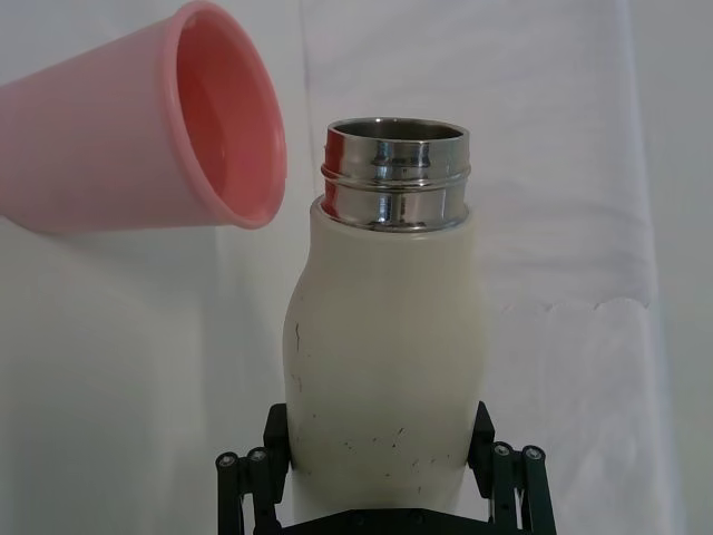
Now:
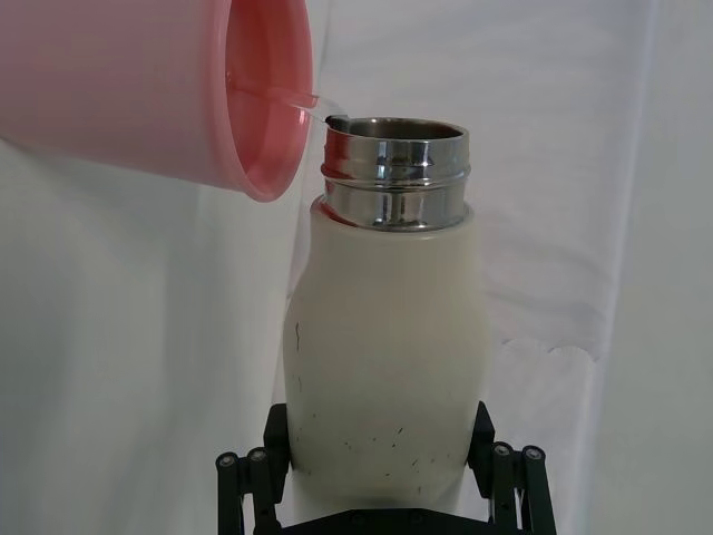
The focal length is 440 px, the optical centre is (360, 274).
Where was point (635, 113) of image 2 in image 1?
[626, 48]
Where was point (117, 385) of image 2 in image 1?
[178, 423]
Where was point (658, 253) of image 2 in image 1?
[687, 183]
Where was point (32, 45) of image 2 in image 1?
[32, 144]
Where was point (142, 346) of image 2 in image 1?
[192, 384]
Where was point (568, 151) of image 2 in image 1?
[565, 104]
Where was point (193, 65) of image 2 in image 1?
[157, 125]
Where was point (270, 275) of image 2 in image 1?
hidden
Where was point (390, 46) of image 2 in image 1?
[366, 52]
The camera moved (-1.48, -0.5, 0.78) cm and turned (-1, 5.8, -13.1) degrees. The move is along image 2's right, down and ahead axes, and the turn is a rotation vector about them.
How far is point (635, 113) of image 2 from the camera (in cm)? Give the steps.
Match in image 1: (626, 48)
Lens distortion: small
Without the rotation = (626, 48) rotated by (1, -5.8, 13.1) degrees = (612, 110)
Disparity in x = 612 - 635 = -23 px
Pixels from centre = 612 - 360 = 252 px
Depth = (focal length * move right - pixels from centre * move ahead) / disparity = (440 * (-1.48) - 252 * 0.78) / (-23) = (-651.2 - 196.56) / (-23) = -847.76 / (-23) = 36.9 cm
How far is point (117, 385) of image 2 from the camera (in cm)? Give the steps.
Match in image 1: (178, 423)
Lens distortion: small
Without the rotation = (178, 423) rotated by (1, -5.8, 13.1) degrees = (95, 370)
Disparity in x = 95 - 117 = -22 px
Pixels from centre = 95 - 360 = -265 px
Depth = (focal length * move right - pixels from centre * move ahead) / disparity = (440 * (-1.48) - (-265) * 0.78) / (-22) = (-651.2 - (-206.7)) / (-22) = -444.5 / (-22) = 20.2 cm
